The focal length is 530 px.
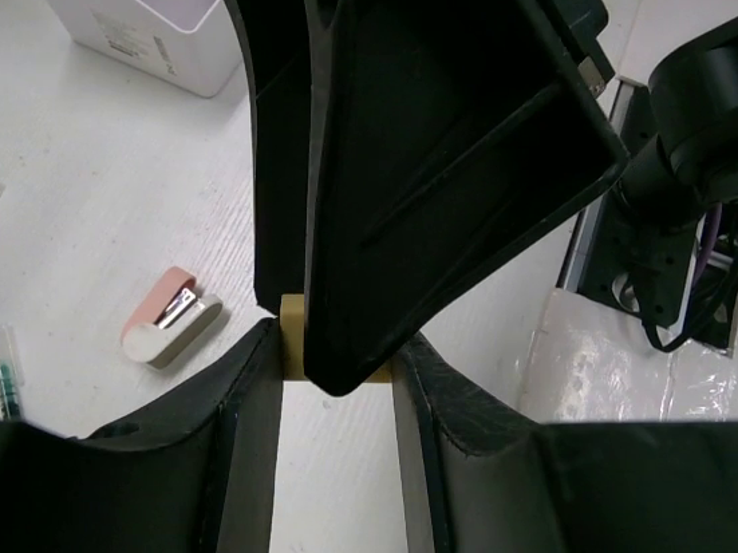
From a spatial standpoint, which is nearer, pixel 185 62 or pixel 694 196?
pixel 694 196

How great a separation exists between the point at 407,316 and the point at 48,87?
432mm

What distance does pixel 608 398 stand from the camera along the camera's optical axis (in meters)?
0.349

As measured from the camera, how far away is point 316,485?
326mm

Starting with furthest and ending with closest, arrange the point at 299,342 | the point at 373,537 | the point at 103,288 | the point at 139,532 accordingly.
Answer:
the point at 103,288 > the point at 373,537 > the point at 299,342 > the point at 139,532

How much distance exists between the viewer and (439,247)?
11.1cm

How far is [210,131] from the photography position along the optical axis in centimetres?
40.8

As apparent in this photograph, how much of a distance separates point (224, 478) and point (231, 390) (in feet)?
0.058

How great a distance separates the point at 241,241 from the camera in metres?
0.378

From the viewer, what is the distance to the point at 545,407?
1.134 ft

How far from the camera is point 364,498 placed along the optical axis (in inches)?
12.77

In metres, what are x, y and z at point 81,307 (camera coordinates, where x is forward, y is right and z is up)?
(0.356, -0.198, -0.021)

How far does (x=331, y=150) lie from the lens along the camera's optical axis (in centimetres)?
9.8

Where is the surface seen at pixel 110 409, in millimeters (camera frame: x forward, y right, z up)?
(334, -167, -86)

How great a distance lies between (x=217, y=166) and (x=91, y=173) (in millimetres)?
95

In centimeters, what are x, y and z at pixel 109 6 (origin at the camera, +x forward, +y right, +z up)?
(35.9, -18.1, 18.9)

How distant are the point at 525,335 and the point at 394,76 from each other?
29.8cm

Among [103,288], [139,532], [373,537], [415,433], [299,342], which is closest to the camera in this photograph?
[139,532]

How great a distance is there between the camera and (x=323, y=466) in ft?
1.081

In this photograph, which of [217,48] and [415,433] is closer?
[415,433]

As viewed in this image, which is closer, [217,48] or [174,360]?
[174,360]

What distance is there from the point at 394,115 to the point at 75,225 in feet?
1.154

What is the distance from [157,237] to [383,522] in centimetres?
24.8
